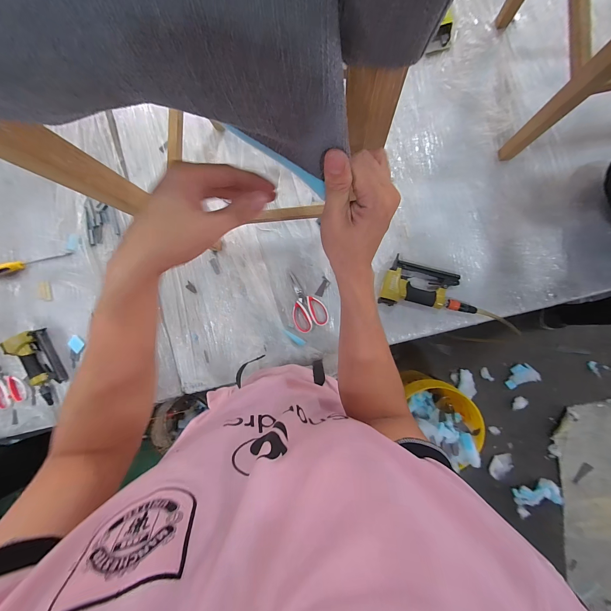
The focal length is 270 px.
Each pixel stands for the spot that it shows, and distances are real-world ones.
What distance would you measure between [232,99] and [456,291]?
748 millimetres

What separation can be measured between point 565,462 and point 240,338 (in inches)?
64.89

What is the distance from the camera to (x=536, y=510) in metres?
1.290

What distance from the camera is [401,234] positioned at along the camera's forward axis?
76.9 cm

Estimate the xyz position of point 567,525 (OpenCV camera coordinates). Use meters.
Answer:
(1.267, 1.064, 1.332)

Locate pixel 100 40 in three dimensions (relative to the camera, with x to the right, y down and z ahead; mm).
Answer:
(-112, -145, 150)

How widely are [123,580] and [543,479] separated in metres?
1.790

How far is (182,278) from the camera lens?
831 mm

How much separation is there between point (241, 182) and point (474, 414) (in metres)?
1.154

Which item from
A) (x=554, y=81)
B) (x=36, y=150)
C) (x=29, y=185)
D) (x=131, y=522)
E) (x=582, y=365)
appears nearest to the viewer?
(x=131, y=522)

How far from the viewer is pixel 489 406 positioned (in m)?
1.331

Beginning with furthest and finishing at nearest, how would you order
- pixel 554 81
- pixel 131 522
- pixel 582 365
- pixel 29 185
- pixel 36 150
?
pixel 582 365
pixel 29 185
pixel 554 81
pixel 36 150
pixel 131 522

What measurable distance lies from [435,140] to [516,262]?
40.5 cm

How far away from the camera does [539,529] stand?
1.290 metres

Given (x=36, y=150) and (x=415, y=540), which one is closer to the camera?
(x=415, y=540)

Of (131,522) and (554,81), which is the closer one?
(131,522)

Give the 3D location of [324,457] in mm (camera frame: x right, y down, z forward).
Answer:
(17, 141, 254)

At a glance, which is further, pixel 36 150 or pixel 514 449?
pixel 514 449

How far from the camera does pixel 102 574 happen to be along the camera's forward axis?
16.1 centimetres

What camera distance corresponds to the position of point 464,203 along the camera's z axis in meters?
0.760

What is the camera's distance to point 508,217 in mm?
738

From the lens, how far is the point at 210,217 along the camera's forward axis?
0.783 ft

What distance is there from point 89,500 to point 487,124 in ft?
3.586
